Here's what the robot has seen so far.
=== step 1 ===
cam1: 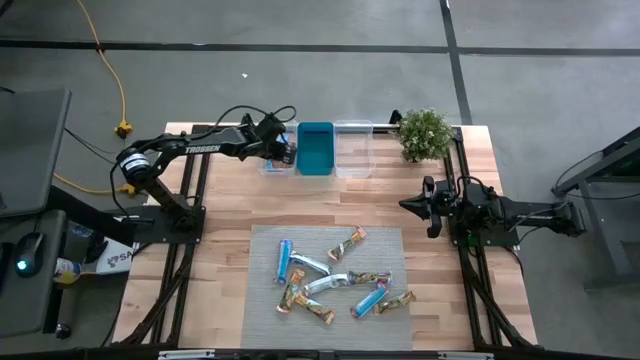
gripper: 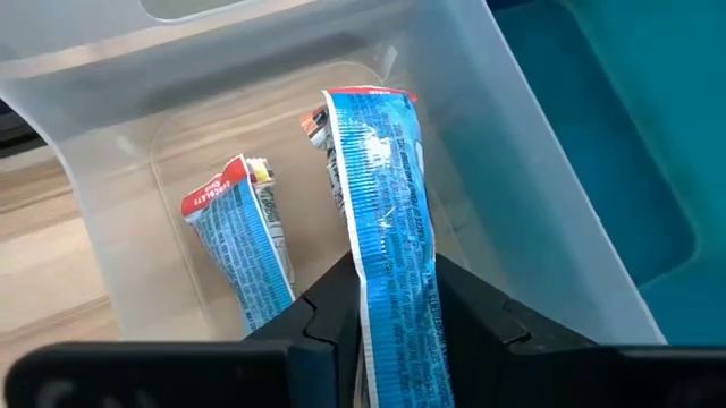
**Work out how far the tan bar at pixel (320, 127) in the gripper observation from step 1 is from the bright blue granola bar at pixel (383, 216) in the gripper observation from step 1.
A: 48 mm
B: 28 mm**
B

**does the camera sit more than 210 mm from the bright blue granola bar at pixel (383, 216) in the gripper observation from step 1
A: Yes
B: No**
B

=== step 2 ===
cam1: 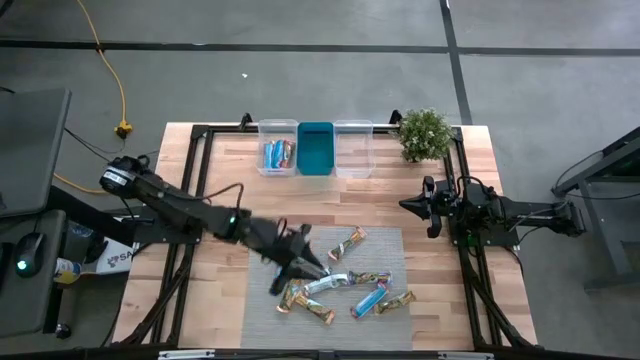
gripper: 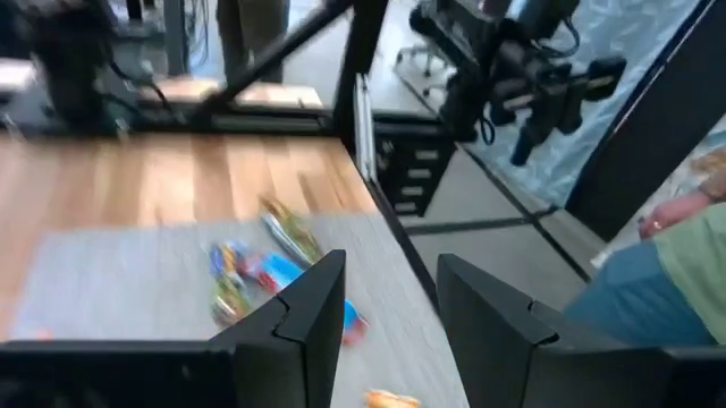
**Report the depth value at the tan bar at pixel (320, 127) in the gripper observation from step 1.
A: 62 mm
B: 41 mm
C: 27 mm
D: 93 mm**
D

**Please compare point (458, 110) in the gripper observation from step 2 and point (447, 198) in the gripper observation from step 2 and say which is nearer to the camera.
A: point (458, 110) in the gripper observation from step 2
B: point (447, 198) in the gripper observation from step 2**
A

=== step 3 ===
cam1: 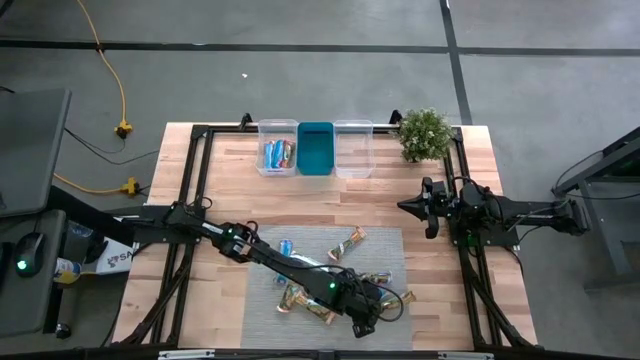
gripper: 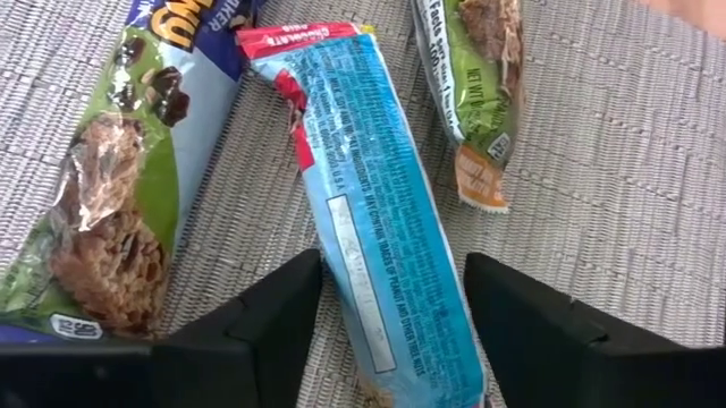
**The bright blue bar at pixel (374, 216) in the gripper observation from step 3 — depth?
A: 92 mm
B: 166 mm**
A

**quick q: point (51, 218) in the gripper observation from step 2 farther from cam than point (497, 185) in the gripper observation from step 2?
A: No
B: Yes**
A

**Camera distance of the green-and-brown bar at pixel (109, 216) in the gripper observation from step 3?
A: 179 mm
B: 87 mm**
B

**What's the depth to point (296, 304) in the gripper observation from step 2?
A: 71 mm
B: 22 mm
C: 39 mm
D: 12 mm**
A

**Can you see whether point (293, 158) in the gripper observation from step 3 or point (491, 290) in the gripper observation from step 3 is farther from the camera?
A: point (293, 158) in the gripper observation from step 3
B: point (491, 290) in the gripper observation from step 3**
A

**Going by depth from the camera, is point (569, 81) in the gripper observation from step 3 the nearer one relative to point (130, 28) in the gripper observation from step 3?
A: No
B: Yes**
A

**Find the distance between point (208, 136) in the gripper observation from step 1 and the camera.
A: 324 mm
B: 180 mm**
B

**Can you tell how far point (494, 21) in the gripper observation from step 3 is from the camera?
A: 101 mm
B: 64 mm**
A

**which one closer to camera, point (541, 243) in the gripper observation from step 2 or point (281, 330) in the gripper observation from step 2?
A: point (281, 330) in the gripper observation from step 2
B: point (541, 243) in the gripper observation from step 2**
A

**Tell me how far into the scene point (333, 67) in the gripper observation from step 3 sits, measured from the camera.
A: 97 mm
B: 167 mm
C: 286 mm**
A

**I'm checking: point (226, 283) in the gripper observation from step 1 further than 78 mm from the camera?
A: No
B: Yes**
B

